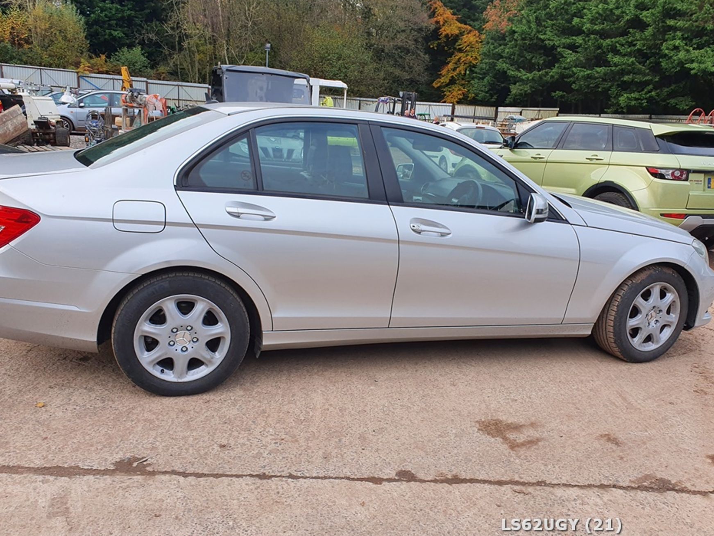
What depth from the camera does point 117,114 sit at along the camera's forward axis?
16528 millimetres

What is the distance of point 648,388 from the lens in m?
3.86

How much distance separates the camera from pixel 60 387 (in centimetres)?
330

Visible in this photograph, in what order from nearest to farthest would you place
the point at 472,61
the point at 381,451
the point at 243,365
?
the point at 381,451 < the point at 243,365 < the point at 472,61

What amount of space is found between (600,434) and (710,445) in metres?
0.58

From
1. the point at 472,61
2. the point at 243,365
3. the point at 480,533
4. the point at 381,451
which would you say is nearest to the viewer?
the point at 480,533

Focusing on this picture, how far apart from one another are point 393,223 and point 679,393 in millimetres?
2111

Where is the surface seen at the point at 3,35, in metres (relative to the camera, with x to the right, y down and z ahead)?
(-18.37, -12.09, 31.34)

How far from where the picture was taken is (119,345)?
311 cm

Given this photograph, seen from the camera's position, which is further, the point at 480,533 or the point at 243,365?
the point at 243,365

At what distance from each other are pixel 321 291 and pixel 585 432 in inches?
63.3

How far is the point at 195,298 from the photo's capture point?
10.5 ft

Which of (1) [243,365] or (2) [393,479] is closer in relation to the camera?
(2) [393,479]

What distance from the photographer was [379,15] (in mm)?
33093

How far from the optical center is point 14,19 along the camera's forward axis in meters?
31.4

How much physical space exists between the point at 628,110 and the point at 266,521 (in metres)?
37.5

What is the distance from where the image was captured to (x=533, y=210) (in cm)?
370

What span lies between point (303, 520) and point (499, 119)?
3904 centimetres

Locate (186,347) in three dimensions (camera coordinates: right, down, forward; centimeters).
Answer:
(-91, 42, 323)

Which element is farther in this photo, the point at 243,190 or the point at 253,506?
the point at 243,190

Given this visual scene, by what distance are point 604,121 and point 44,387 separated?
7.36m

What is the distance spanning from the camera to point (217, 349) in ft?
10.9

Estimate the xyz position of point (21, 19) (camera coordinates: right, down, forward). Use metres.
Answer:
(-17.72, -13.09, 31.80)
